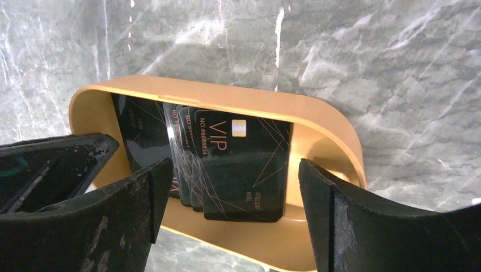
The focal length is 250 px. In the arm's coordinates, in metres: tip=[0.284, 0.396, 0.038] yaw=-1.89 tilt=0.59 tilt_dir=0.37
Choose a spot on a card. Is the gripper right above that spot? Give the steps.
Card: pixel (241, 145)
Spot straight below the gripper: (241, 158)
Gap right in the image ≈ -0.001 m
Gap up in the image ≈ 0.009 m
Image right, in the arm's axes = (cos(yaw), sin(yaw)) = (cos(-1.89), sin(-1.89)) = (-0.314, -0.949)
Image up, in the arm's axes = (-sin(yaw), cos(yaw)) = (0.949, -0.314)
Move = gap right · image right + gap up · image up = -0.001 · (-0.314, -0.949) + 0.009 · (0.949, -0.314) = (0.009, -0.002) m
Target = tip + move = (0.284, 0.396) + (0.009, -0.002) = (0.293, 0.394) m
Distance to move = √(0.009² + (-0.002)²) = 0.009 m
Lined up (within 0.02 m)? 0.009 < 0.02, so yes
